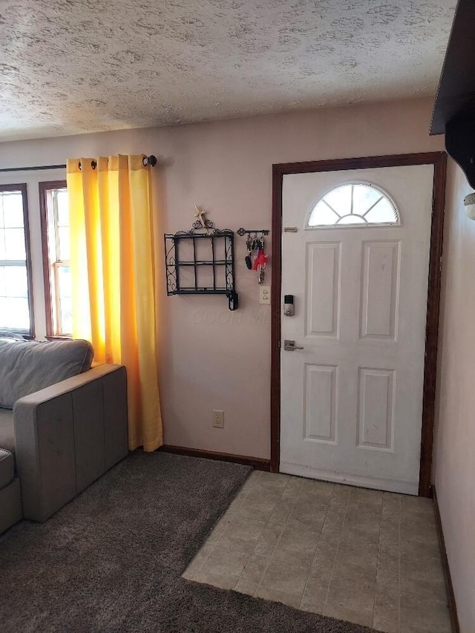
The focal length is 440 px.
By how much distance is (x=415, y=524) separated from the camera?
242 cm

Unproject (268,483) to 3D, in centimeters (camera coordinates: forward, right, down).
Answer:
(287, 20, 108)

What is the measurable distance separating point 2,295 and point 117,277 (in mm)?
1305

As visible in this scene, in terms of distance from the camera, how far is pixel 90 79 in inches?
87.0

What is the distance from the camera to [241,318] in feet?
9.82

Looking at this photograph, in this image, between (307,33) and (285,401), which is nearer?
(307,33)

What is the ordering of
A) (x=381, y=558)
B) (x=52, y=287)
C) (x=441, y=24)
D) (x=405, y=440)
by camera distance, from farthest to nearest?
(x=52, y=287) → (x=405, y=440) → (x=381, y=558) → (x=441, y=24)

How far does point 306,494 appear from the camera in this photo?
108 inches

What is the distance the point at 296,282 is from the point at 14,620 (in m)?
2.17

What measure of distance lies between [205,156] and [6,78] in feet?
3.96

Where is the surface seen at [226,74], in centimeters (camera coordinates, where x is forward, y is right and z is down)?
(216, -5, -117)

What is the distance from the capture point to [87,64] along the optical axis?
2.03 meters

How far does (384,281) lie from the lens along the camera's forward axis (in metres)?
2.64

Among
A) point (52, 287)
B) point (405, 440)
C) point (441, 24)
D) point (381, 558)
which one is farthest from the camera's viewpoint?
point (52, 287)

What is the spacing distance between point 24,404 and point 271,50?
210 cm

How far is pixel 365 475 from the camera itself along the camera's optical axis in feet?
9.22

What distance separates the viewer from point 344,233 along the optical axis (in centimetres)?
268

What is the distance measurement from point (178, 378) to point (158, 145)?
1.64 m

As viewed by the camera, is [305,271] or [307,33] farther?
[305,271]

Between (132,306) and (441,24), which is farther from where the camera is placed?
(132,306)

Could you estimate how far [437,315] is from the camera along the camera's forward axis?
2566 mm

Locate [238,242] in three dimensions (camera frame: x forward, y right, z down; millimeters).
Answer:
(2930, 7, -489)

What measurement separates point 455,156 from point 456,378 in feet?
3.52
